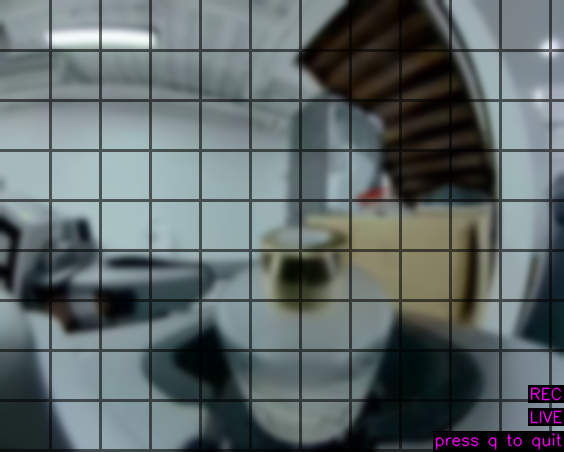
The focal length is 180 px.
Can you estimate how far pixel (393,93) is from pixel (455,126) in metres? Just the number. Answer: 0.67
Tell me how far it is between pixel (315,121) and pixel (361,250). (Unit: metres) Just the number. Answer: 0.99
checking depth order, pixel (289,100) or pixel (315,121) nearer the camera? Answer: pixel (315,121)
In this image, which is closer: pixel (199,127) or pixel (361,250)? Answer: pixel (361,250)
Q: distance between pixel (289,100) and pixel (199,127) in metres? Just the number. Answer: 1.31
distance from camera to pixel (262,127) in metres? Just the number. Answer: 2.67
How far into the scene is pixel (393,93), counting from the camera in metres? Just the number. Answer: 1.26
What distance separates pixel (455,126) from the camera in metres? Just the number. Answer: 1.07
